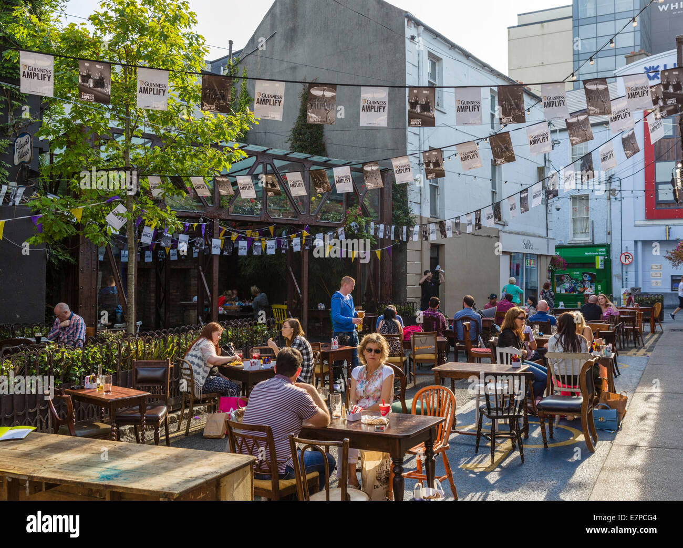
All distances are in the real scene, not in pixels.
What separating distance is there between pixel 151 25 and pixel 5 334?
20.4 feet

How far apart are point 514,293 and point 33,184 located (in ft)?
38.6

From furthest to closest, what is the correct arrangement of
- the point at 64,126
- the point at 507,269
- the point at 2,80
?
the point at 507,269, the point at 2,80, the point at 64,126

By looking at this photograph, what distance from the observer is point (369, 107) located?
27.1 ft

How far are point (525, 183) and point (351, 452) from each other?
24.1m

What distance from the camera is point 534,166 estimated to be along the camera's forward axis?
28.2m

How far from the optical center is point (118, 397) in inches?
253

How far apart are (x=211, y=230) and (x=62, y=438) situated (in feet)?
40.2

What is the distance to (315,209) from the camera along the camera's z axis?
1680 cm

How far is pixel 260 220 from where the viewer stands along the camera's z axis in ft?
50.5

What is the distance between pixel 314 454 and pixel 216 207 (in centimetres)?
1052

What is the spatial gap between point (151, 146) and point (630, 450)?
364 inches

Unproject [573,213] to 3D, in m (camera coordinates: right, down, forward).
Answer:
(13.67, -3.59, 35.00)

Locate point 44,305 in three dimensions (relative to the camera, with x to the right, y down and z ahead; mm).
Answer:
(-6240, 663, 12500)

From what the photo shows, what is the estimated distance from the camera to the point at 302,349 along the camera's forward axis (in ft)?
25.8

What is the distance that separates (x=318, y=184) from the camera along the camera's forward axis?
13.1 m

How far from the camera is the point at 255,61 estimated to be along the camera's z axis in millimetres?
24578

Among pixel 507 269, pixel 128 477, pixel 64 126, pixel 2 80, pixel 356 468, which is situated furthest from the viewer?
pixel 507 269

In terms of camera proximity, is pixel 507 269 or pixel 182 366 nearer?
pixel 182 366

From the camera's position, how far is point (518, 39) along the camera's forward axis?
4934 centimetres

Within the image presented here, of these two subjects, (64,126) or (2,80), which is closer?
(64,126)

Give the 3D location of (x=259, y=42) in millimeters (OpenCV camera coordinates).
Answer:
(-3350, -9418, 24203)

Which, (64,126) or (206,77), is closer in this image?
(206,77)
